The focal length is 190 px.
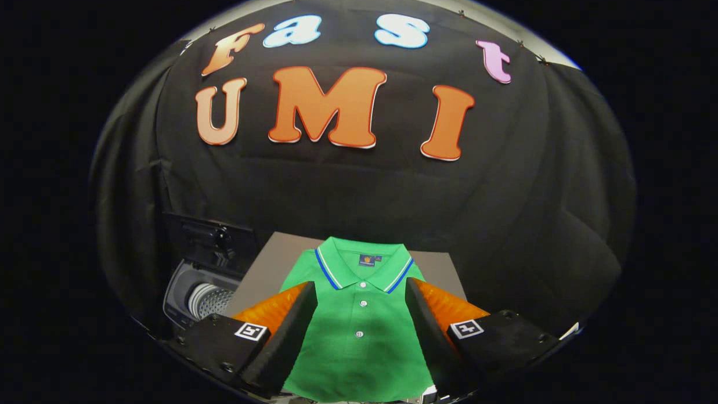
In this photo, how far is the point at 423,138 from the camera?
1.909 ft

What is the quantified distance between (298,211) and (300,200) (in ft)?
0.198

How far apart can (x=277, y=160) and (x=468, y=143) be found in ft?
2.353

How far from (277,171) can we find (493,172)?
2.846 feet

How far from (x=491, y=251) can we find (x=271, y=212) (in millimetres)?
1163

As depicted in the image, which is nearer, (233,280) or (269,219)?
(233,280)

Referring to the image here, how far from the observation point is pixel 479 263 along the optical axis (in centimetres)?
86.1

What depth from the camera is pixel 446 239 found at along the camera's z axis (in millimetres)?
785

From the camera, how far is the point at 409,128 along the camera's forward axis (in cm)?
56.8

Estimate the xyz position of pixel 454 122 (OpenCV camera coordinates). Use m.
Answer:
(0.334, -0.324, 0.540)

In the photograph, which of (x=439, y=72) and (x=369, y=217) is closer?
(x=439, y=72)

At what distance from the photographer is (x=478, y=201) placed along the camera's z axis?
0.681m

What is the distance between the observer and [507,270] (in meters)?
0.807

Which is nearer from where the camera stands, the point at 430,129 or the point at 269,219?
the point at 430,129

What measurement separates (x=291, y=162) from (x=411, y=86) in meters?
0.528

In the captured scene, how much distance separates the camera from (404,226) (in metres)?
0.759

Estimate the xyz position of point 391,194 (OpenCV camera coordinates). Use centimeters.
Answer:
(12.1, -3.4, 69.2)

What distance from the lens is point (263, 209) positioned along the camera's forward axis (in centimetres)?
75.4

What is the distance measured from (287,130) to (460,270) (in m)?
1.158

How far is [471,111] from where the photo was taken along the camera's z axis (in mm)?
509

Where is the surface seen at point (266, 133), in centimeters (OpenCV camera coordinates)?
(-34.5, -29.2, 58.8)
